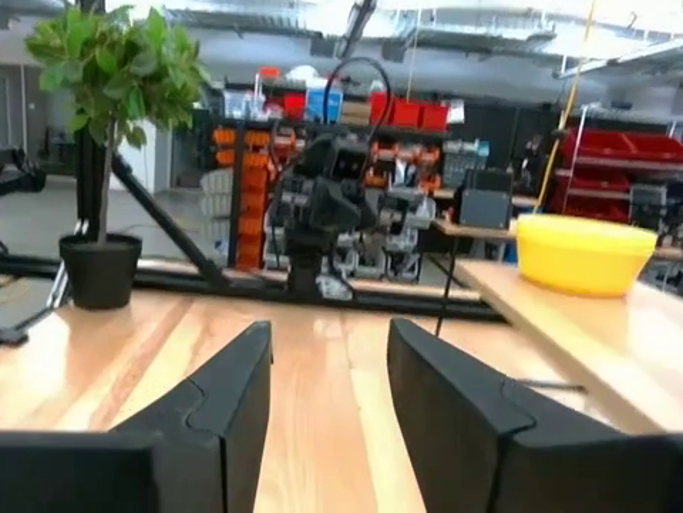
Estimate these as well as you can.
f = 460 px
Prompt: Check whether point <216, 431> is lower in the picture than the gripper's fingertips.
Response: Yes.

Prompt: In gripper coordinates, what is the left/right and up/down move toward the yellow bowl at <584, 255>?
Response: The gripper should go 26.6 cm to the right and 8.6 cm down.

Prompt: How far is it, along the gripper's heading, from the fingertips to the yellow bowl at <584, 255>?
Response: It's 29.2 cm.

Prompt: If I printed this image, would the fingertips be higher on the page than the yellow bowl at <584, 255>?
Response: No.

